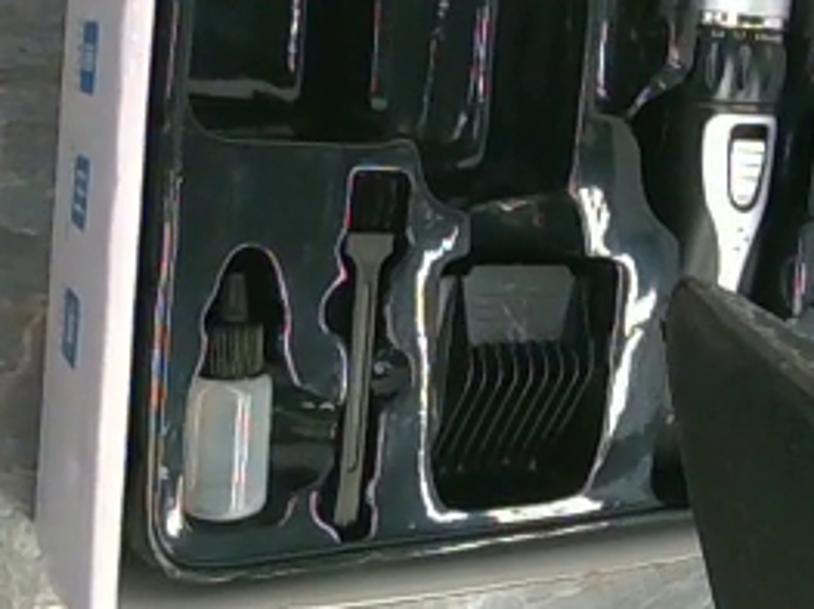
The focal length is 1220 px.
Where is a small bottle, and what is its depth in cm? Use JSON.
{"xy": [230, 406], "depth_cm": 26.2}
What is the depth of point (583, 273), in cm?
30.5
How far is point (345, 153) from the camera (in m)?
0.267
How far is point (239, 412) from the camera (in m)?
0.262
